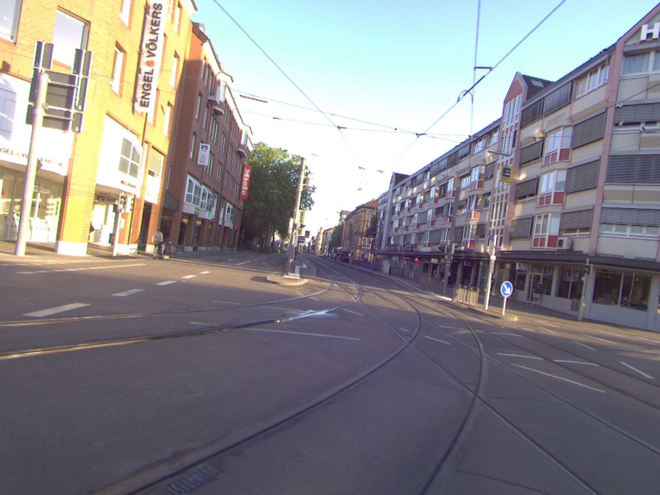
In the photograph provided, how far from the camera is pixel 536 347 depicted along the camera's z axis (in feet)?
31.7

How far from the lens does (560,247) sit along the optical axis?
1034 inches

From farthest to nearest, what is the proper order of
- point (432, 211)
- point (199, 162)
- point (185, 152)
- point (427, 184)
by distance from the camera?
1. point (427, 184)
2. point (432, 211)
3. point (199, 162)
4. point (185, 152)

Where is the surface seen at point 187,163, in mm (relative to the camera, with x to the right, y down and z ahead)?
(-11464, -6482, 34041)

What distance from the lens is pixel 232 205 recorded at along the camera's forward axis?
191ft

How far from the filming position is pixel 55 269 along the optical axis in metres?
13.3

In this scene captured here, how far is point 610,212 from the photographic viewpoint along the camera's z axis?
75.8ft

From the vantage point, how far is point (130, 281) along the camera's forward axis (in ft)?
40.4

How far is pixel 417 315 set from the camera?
1301 centimetres

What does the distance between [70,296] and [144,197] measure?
19520mm

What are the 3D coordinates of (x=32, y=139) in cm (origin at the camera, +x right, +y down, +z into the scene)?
(-1037, -362, 1515)

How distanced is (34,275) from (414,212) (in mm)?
58791

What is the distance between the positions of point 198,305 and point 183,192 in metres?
27.1

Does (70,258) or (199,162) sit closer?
(70,258)

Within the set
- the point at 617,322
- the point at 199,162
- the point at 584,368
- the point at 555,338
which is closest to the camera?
the point at 584,368

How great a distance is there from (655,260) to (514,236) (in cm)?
1195

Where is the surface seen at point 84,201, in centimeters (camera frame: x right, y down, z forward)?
(-1096, -196, 1917)

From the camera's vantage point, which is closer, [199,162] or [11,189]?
[11,189]

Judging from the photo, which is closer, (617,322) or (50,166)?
(50,166)

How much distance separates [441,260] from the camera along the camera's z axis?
156 feet

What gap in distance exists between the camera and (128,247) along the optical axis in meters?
24.4

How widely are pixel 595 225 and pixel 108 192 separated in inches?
1145

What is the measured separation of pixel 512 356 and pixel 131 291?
8.93 metres
